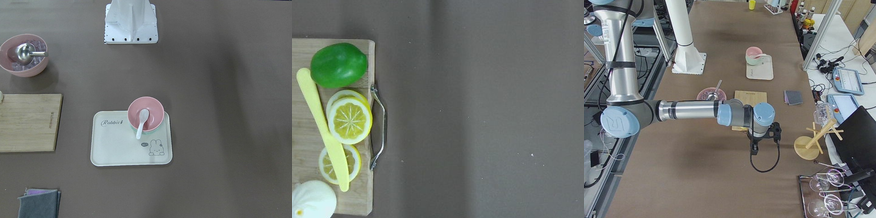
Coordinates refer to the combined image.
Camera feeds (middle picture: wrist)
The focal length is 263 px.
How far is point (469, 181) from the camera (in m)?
0.35
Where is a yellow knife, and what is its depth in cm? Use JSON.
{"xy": [321, 124], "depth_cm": 34.5}
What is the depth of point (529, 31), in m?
0.34
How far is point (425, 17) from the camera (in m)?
0.35
